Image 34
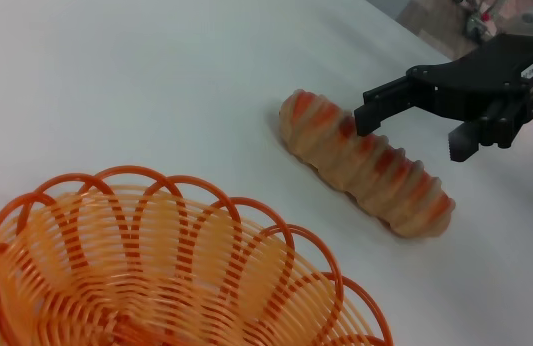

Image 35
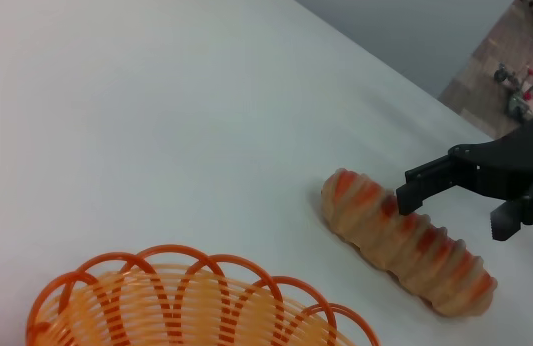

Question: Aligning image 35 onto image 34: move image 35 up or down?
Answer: up

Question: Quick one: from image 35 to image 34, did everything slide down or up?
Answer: up

